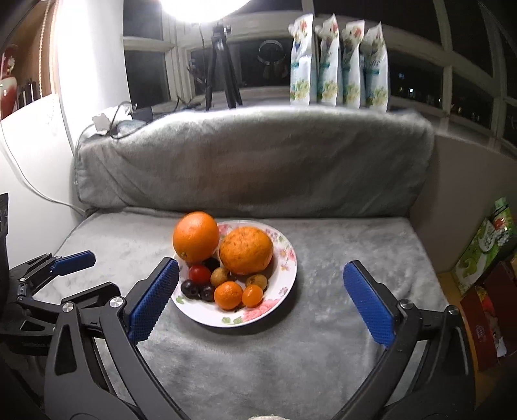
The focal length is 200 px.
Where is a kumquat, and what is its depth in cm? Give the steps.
Location: (252, 296)
Edge pixels: (242, 293), (262, 299)
Size in the image = sqrt((262 - 242)^2 + (299 - 293)^2) = 21 px
Real size ≈ 2.3 cm
Depth = focal length * real size / size in the image = 200 * 2.3 / 21 = 21.9 cm
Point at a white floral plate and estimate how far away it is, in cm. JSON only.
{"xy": [284, 275], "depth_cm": 24.4}
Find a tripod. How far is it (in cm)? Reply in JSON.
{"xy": [225, 64], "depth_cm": 32.8}
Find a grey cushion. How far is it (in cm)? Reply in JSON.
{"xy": [255, 158], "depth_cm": 30.8}
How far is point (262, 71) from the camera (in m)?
0.900
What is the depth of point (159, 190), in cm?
36.9
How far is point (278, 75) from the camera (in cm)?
90.0
